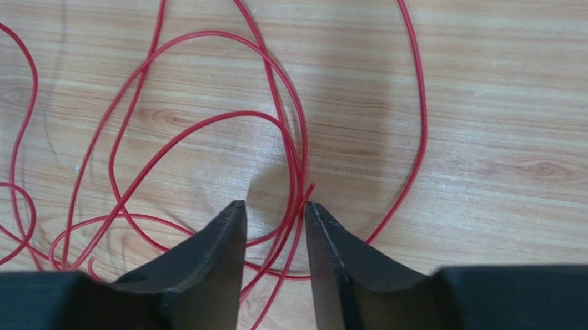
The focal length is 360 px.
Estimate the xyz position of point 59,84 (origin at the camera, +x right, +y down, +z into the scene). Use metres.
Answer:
(-0.109, -0.038, 0.160)

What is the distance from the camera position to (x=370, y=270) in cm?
7.7

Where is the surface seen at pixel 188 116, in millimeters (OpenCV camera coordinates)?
(-45, -21, 152)

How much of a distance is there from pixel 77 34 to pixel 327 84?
112mm

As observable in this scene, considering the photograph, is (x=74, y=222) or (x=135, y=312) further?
(x=74, y=222)

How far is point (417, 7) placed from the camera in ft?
0.410

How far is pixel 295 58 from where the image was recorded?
137 millimetres

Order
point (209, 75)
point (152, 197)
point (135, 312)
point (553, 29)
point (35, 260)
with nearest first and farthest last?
point (135, 312) < point (553, 29) < point (209, 75) < point (152, 197) < point (35, 260)

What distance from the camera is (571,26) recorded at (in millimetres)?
118

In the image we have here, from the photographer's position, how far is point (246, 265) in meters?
0.166

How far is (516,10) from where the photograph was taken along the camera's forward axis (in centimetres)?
12.0

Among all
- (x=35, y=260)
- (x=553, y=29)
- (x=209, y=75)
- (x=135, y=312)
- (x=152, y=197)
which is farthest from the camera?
(x=35, y=260)

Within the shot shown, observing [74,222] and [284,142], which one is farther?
[74,222]

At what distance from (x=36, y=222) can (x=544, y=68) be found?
24.0cm

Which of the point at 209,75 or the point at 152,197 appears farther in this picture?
the point at 152,197

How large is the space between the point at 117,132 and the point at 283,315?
0.116 meters

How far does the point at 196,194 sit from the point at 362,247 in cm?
9.3

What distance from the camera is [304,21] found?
0.133 meters

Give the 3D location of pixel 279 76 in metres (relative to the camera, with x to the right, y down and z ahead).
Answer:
(-0.006, -0.035, 0.140)

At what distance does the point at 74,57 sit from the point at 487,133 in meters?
0.174

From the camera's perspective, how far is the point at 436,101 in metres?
0.132

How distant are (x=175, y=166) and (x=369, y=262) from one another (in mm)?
107

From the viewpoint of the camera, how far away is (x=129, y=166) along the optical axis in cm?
16.5
